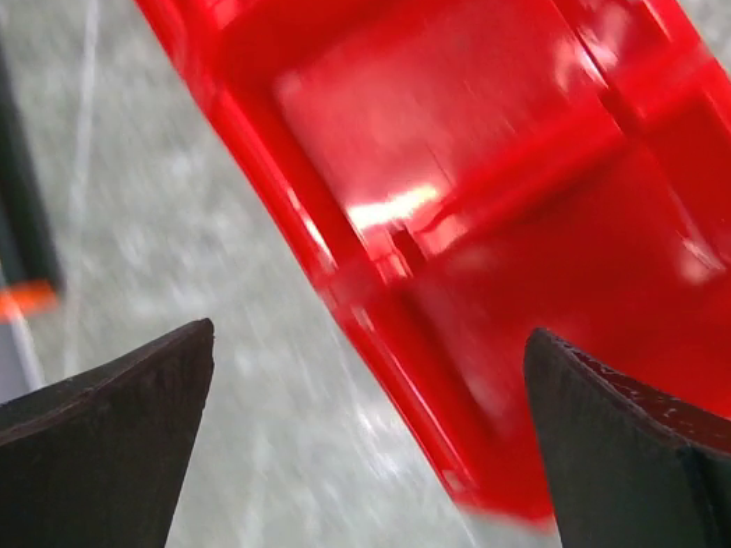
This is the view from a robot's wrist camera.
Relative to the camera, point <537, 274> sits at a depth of eleven inches.
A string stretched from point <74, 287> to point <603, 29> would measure twelve inches.
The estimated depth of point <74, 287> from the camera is thirteen inches.
